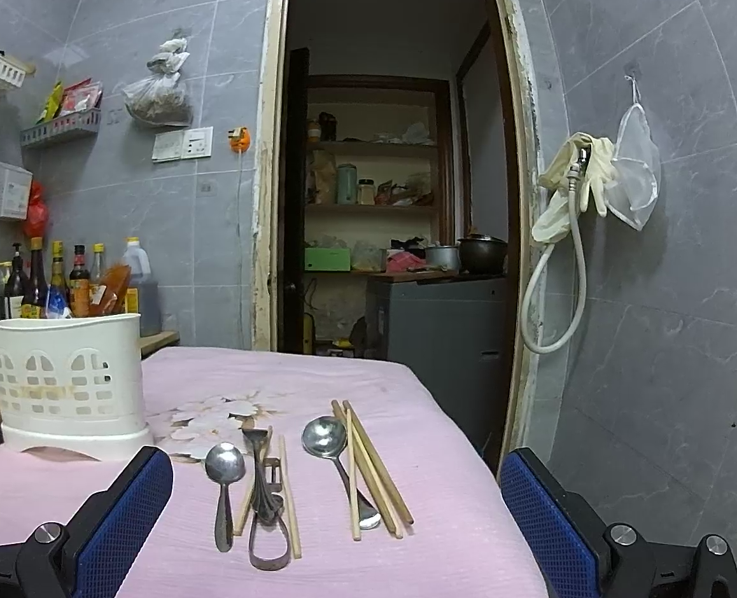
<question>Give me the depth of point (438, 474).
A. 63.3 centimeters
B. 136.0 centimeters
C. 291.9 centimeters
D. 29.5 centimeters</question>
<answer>D</answer>
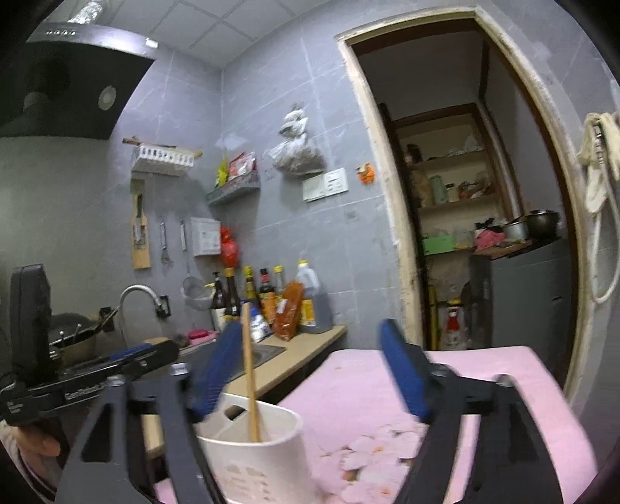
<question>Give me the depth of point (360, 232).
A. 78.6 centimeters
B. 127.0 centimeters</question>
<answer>A</answer>
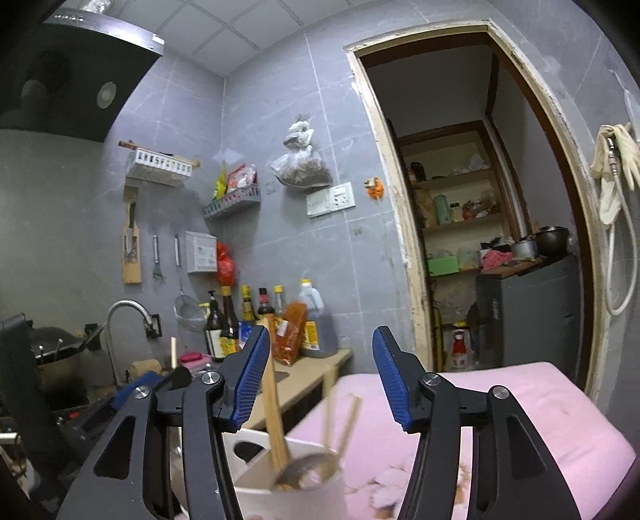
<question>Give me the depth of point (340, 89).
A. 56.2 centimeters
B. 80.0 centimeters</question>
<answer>B</answer>
